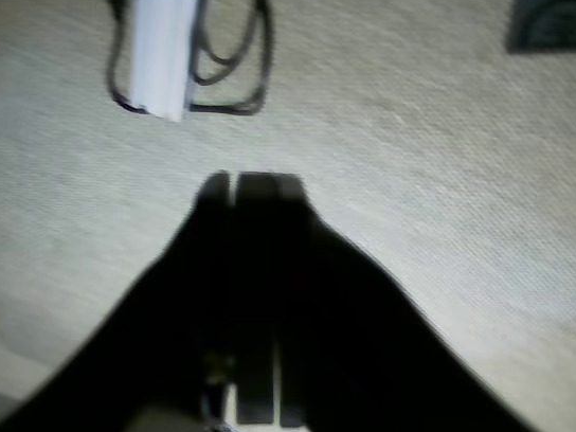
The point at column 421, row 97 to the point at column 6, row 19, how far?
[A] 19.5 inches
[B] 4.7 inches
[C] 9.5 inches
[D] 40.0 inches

[A]

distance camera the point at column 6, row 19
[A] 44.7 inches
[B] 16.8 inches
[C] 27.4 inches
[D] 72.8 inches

[C]

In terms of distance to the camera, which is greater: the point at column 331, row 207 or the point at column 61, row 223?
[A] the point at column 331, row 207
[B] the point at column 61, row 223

[B]

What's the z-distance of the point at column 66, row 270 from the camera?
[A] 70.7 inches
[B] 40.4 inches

[B]

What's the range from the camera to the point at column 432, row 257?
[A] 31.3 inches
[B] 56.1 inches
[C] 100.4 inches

[A]

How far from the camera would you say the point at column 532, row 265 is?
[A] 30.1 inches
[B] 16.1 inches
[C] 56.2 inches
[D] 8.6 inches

[A]

